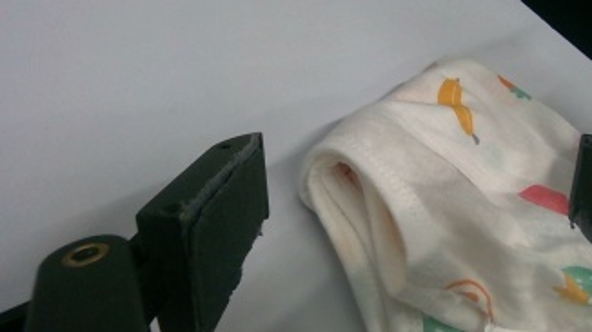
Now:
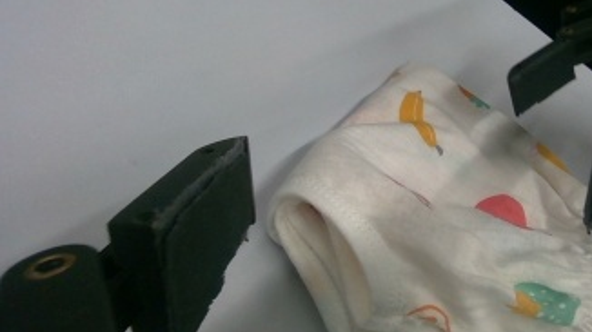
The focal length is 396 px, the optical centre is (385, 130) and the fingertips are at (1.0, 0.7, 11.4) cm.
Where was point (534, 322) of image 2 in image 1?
[584, 309]
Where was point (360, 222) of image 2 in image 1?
[400, 184]
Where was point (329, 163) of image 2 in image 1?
[369, 126]
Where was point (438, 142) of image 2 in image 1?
[474, 130]
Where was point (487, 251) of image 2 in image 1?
[530, 235]
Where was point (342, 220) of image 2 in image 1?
[381, 179]
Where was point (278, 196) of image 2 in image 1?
[315, 152]
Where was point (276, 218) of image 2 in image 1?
[310, 177]
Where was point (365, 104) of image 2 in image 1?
[403, 86]
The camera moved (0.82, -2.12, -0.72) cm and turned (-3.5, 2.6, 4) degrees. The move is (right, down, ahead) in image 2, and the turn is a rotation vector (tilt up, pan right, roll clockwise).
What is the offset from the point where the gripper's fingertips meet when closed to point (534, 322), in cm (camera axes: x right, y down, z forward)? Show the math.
Same point in image 1: (584, 309)
Lens distortion: small
With the camera's turn undone = (584, 309) rotated by (3.5, -2.6, -4) degrees = (568, 264)
Parallax in y = 264 − 322 = -58 px
Pixels from centre = 264 − 130 = 134 px
Depth = (focal length × move down − pixels from centre × move ahead) / parallax = (396 × (-2.12) − 134 × (-0.72)) / (-58) = (-839.52 − (-96.48)) / (-58) = -743.04 / (-58) = 12.8 cm
Right of the camera = (x − centre x) × depth / focal length = (534 − 385) × 12.8 / 396 = 4.8 cm
Down from the camera = (y − centre y) × depth / focal length = (322 − 130) × 12.8 / 396 = 6.2 cm
Offset = (right, down, depth) − fingertips = (4.8, 6.2, 12.8) − (1.0, 0.7, 11.4) = (3.8, 5.5, 1.4) cm
Between the fingers? no
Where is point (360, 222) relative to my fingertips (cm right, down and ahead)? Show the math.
Same point in image 1: (400, 184)
Lens distortion: small
With the camera's turn undone = (400, 184) rotated by (3.5, -2.6, -4) degrees = (385, 159)
Parallax in y = 159 − 222 = -63 px
Pixels from centre = 159 − 130 = 29 px
Depth = (focal length × move down − pixels from centre × move ahead) / parallax = (396 × (-2.12) − 29 × (-0.72)) / (-63) = (-839.52 − (-20.88)) / (-63) = -818.64 / (-63) = 13.0 cm
Right of the camera = (x − centre x) × depth / focal length = (360 − 385) × 13.0 / 396 = -0.8 cm
Down from the camera = (y − centre y) × depth / focal length = (222 − 130) × 13.0 / 396 = 3.0 cm
Offset = (right, down, depth) − fingertips = (-0.8, 3.0, 13.0) − (1.0, 0.7, 11.4) = (-1.8, 2.3, 1.6) cm
Between the fingers? no
